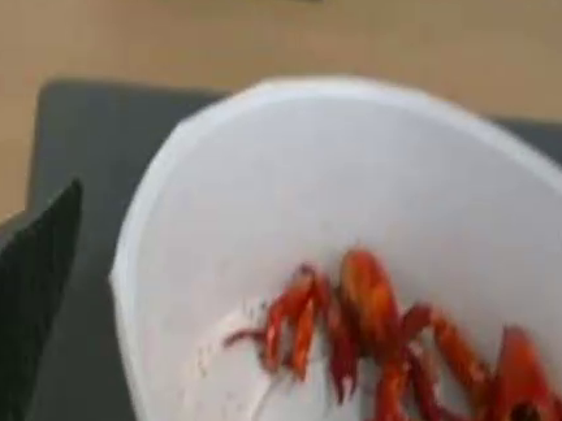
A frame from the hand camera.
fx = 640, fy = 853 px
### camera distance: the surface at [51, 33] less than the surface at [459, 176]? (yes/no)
No.

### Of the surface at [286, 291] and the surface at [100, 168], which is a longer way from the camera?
The surface at [100, 168].

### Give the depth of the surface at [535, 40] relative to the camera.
66.4 centimeters.

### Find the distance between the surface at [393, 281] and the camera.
34.5 centimeters.

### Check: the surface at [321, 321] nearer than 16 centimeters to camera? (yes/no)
No.

